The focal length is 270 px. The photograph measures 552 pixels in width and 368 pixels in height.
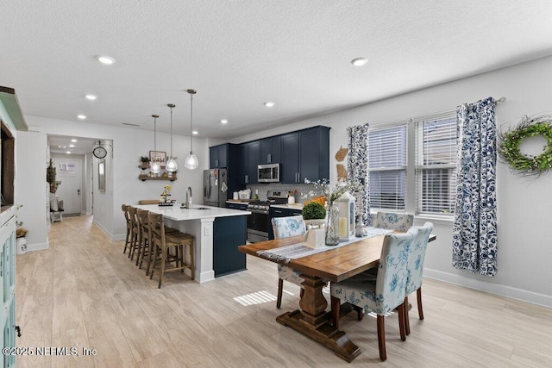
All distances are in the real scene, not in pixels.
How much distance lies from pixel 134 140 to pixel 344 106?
4.89 m

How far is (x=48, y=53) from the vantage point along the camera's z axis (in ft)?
8.93

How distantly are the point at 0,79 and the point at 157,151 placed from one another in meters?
3.49

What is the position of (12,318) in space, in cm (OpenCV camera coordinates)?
(-147, 75, 151)

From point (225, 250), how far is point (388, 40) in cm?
319

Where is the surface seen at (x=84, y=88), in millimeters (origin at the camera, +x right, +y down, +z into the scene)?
(-2620, -1313, 3723)

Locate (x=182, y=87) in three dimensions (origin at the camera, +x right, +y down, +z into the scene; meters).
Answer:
(-1.28, -1.32, 3.71)

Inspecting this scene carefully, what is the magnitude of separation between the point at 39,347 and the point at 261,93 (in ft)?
11.8

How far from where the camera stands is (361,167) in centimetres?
441

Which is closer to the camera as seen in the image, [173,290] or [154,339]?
[154,339]

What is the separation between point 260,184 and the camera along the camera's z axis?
680 centimetres

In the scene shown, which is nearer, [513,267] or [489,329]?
[489,329]

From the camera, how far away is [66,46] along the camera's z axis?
259 cm

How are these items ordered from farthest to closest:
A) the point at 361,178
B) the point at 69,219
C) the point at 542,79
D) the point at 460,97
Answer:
the point at 69,219 > the point at 361,178 > the point at 460,97 > the point at 542,79

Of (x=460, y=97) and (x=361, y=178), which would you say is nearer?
(x=460, y=97)

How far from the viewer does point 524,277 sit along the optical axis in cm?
301

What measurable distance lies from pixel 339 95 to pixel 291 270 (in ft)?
8.83

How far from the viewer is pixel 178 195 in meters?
7.22

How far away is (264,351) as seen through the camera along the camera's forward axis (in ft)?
6.95

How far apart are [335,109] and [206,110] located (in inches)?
90.4

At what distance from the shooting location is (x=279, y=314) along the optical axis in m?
2.71

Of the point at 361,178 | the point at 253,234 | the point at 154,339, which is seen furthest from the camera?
the point at 253,234

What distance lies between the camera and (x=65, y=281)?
357 centimetres
